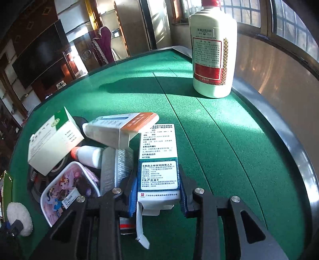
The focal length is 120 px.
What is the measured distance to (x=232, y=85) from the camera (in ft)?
0.665

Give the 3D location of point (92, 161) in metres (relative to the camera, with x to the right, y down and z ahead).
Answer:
(-0.077, 0.030, 0.129)

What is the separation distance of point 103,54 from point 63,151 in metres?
1.043

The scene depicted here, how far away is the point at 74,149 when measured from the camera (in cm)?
15.2

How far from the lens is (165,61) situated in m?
0.348

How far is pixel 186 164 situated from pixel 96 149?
0.363 ft

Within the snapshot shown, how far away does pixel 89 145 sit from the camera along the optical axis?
16.9cm

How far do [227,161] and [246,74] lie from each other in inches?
39.90

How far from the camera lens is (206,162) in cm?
13.2

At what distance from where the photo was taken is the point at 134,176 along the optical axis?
0.307 feet

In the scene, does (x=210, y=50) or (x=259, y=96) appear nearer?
(x=210, y=50)

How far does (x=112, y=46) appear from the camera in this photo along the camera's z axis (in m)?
1.443

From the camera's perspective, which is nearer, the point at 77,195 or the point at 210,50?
the point at 77,195

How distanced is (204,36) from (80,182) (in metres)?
0.238

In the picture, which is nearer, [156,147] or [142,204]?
[142,204]

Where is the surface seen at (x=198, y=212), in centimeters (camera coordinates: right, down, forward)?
(2.5, 4.8, 6.3)

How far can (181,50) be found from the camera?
38.1 cm

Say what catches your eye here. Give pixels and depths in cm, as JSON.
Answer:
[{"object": "small tube", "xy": [87, 156], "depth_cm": 13.2}, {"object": "box", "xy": [158, 160], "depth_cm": 10.5}]
